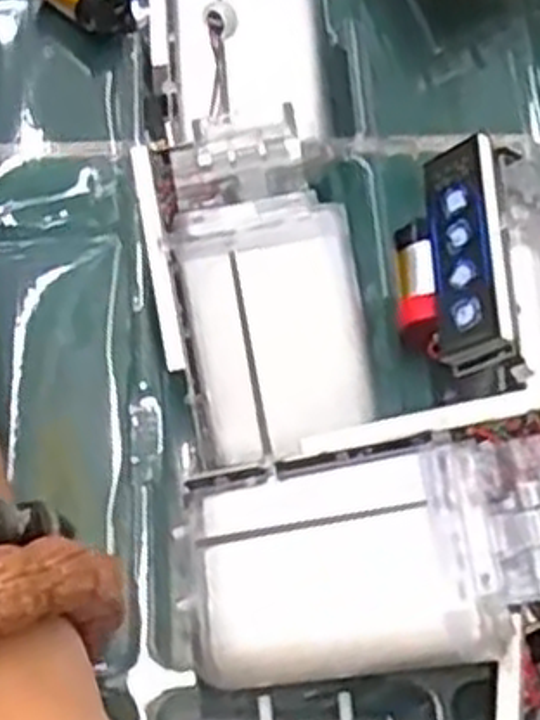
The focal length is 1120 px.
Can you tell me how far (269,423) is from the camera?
0.790ft

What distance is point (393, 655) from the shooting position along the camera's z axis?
20.9cm

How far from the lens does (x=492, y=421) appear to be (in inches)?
8.21

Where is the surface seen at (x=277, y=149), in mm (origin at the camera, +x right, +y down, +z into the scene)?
(2, -45, 240)

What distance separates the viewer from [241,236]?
0.772ft

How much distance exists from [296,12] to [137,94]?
0.044 metres

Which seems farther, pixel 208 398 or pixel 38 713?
pixel 208 398

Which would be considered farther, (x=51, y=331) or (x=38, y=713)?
(x=51, y=331)

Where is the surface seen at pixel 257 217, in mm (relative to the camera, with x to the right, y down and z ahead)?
(-3, -30, 236)

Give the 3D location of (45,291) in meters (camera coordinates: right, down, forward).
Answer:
(-0.057, -0.017, 0.280)

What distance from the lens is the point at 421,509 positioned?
0.207 meters

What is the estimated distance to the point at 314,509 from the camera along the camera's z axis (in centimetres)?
21.6

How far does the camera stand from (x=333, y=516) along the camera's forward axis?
0.214 m

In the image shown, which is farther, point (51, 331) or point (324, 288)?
point (51, 331)

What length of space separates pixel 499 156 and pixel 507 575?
96 mm

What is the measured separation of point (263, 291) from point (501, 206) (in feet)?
0.174

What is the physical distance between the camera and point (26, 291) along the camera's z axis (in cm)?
28.1

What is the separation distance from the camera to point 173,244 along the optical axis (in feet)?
0.770

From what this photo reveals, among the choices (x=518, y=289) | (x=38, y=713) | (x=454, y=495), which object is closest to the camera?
(x=38, y=713)

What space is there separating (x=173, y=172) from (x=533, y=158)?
0.269ft

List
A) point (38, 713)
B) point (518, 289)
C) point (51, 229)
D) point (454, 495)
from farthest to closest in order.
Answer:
point (51, 229), point (518, 289), point (454, 495), point (38, 713)

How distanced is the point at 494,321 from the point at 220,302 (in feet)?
0.182
